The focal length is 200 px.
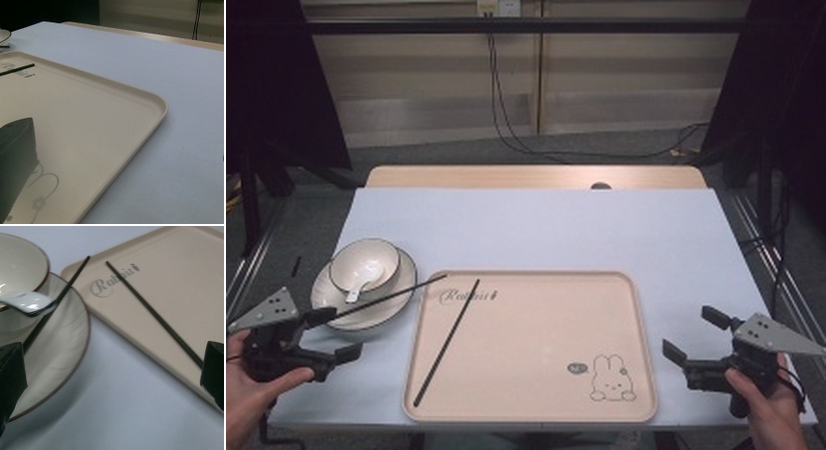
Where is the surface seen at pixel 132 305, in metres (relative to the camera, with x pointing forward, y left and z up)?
(0.252, -0.025, 0.039)

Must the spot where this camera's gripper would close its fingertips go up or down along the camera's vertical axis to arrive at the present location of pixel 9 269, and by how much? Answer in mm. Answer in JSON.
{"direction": "up", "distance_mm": 71}

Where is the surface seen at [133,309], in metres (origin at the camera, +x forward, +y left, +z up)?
(0.248, -0.026, 0.034)

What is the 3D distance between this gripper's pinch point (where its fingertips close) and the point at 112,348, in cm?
9.3

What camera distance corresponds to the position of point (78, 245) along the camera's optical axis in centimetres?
32.6

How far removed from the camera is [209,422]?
17.8 cm

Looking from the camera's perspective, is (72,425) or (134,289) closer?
(72,425)

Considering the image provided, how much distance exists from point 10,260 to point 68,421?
0.150m

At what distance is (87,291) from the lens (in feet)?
0.831

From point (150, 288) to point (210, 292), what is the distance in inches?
3.54

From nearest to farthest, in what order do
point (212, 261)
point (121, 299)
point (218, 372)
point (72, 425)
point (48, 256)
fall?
1. point (218, 372)
2. point (72, 425)
3. point (121, 299)
4. point (48, 256)
5. point (212, 261)

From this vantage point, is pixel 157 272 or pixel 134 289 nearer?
pixel 134 289

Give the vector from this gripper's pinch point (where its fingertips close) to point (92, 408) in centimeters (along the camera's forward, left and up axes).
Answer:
(5.0, 1.4, -5.0)

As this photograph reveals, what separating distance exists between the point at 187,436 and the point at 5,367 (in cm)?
15.3

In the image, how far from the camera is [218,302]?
290mm

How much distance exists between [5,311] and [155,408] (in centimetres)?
14.0

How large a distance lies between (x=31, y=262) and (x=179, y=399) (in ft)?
0.584

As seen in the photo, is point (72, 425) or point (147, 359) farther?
point (147, 359)

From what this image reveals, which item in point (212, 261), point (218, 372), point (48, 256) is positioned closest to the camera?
point (218, 372)

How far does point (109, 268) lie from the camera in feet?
0.969

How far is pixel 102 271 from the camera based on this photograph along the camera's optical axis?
0.944 ft

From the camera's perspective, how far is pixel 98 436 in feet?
0.498

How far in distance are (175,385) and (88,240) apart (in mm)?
276

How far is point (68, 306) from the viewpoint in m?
0.203

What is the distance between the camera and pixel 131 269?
1.000ft

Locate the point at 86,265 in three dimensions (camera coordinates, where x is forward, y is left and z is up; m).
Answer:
(0.286, 0.037, 0.103)

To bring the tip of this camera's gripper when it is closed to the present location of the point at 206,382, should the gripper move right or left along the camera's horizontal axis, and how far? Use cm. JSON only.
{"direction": "right", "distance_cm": 4.4}
